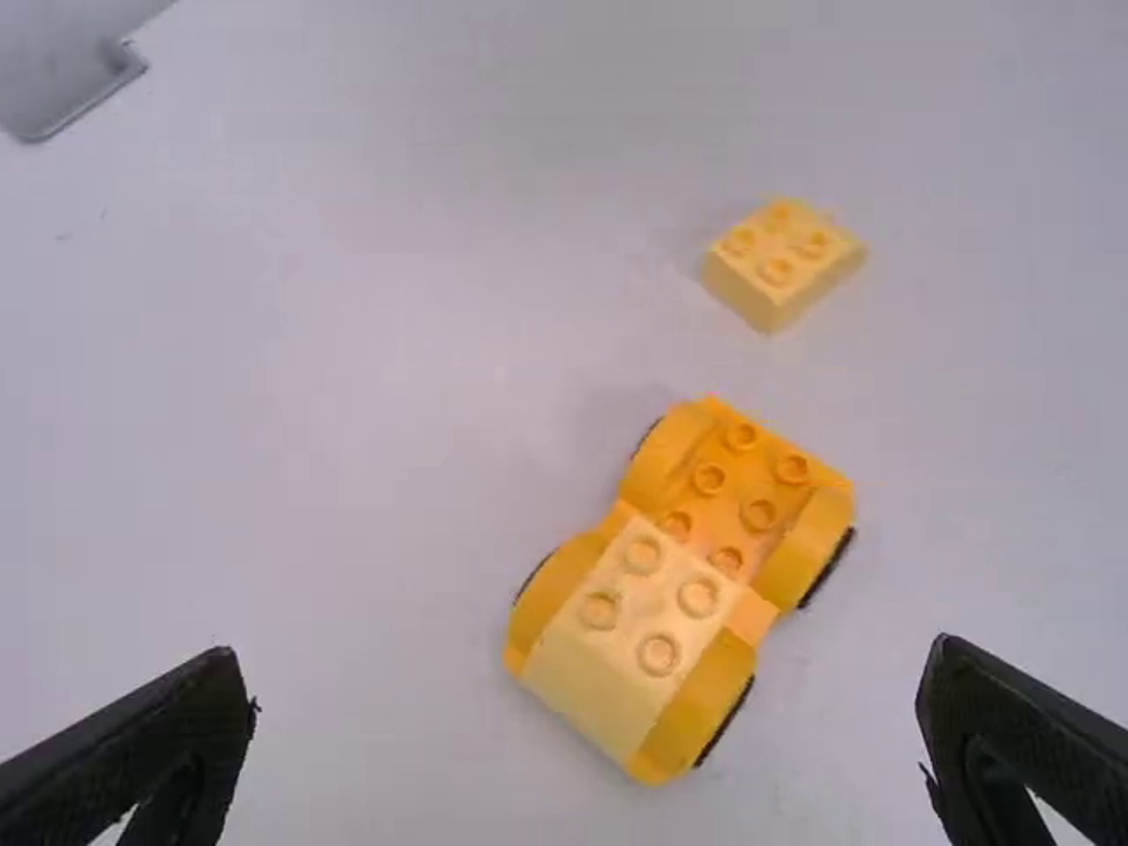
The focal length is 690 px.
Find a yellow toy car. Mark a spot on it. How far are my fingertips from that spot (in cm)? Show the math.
Where the fingertips would meet: pixel (582, 679), depth ≈ 9.5 cm
Yellow toy car: pixel (642, 598), depth ≈ 15.9 cm
Forward = object depth - fingertip depth = 15.9 - 9.5 = 6.4 cm
Right of the fingertips ≈ 1.4 cm
Down from the fingertips ≈ 0.5 cm
Total distance = sqrt(forward^2 + right^2 + down^2) = sqrt(6.4^2 + 1.4^2 + 0.5^2) = 6.6 cm
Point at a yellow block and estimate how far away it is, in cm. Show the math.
Location: (783, 267)
Edge pixels: (726, 302), (830, 217)
Size in the image = sqrt((830 - 726)^2 + (302 - 217)^2) = 134 px
Real size ≈ 4.4 cm
Distance = focal length * real size / size in the image = 690 * 4.4 / 134 = 22.7 cm
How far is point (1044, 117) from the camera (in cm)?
26.8
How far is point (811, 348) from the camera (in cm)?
22.9
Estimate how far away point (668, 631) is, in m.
0.153
